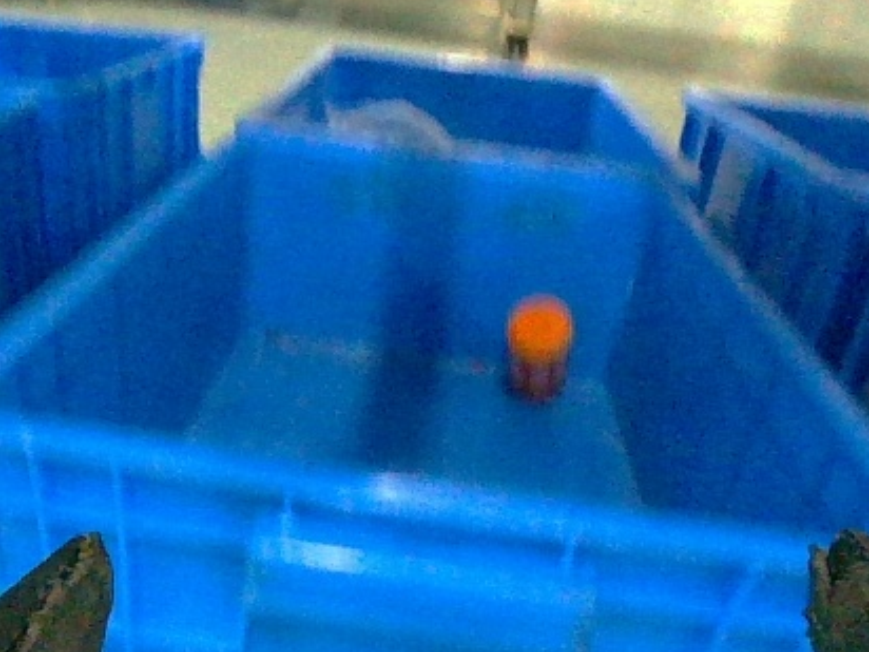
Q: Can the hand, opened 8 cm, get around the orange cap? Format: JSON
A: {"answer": true}
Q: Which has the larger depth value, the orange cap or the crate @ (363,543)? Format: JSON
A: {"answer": "orange cap"}
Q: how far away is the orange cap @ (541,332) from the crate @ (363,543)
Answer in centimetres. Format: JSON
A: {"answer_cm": 40.2}
